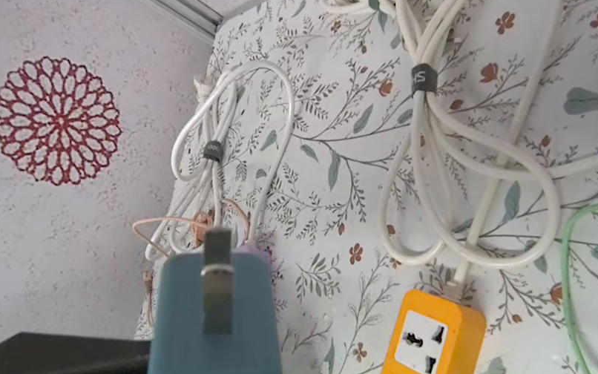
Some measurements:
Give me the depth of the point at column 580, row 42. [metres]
Depth: 0.35 metres.
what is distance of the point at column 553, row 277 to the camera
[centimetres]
I'd estimate 31 centimetres.
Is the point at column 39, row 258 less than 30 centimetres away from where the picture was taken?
no
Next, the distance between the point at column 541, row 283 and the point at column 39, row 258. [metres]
0.65 metres
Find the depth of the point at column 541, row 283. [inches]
The point at column 541, row 283 sits about 12 inches away.
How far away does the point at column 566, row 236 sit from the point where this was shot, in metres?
It's roughly 0.31 metres from the lens.
